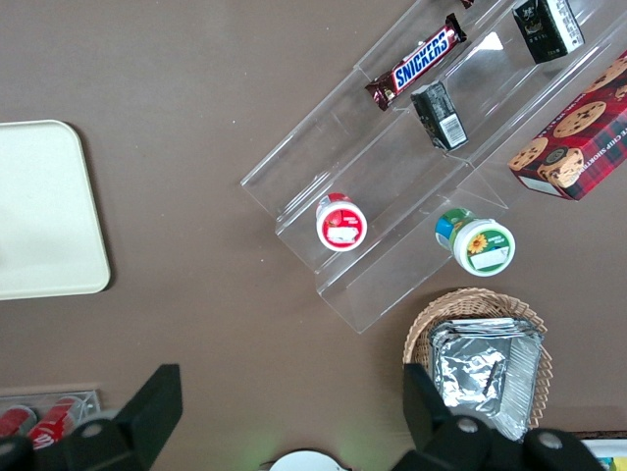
the surface at (183, 127) depth estimate: 0.546 metres
the surface at (311, 410) distance from viewpoint: 0.688 metres
Euclidean distance the surface at (311, 410) to the surface at (460, 299): 0.323 metres
the surface at (460, 299) range from camera: 0.602 metres
spatial distance the surface at (183, 127) to the surface at (400, 248): 0.350 metres
the surface at (381, 21) to the surface at (450, 306) straight line: 0.428 metres
the surface at (308, 230) depth (from camera): 0.562 metres
the surface at (381, 21) distance from lens: 0.516 metres
